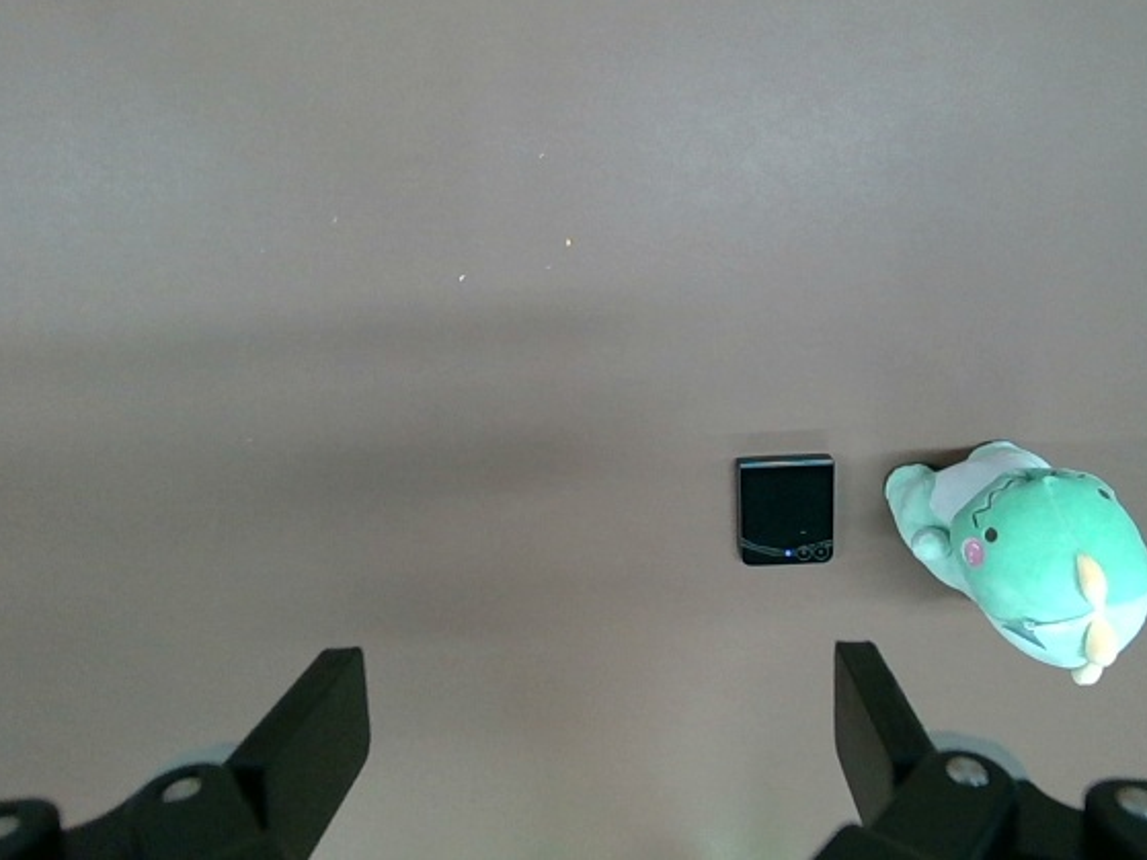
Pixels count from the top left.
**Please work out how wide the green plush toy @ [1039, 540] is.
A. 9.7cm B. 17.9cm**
A

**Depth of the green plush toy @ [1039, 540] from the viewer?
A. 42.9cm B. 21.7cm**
A

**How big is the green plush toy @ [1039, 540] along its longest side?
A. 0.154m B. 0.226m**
A

